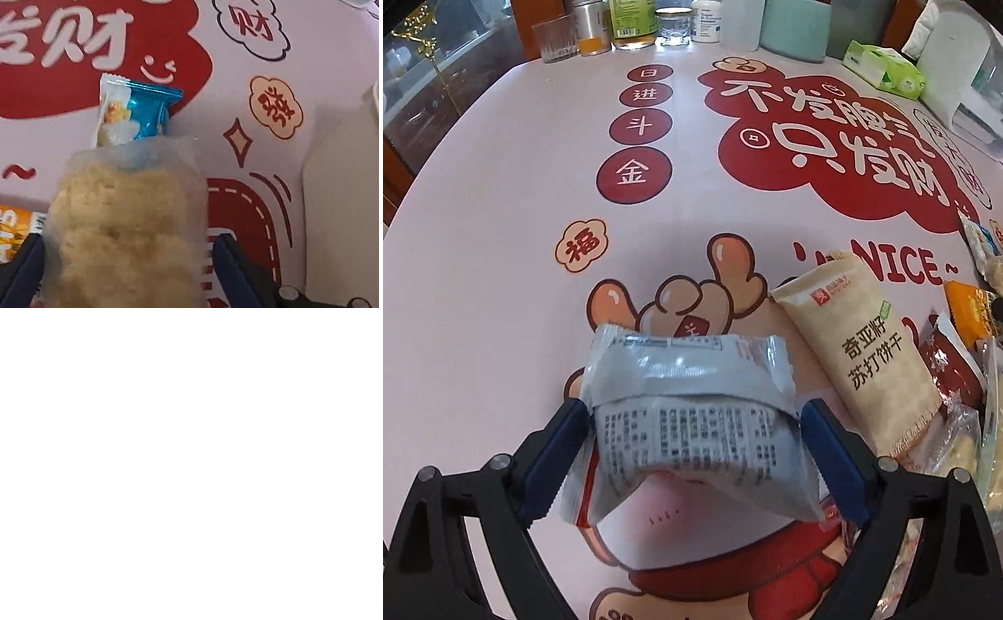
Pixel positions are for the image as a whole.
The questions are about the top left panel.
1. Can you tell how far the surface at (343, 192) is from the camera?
0.126 meters
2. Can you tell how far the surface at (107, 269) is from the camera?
0.088 meters
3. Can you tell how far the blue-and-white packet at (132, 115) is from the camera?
0.139 meters
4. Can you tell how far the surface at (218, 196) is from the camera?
0.155 meters
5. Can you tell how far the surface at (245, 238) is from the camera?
0.148 meters
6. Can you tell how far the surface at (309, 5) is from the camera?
0.296 meters
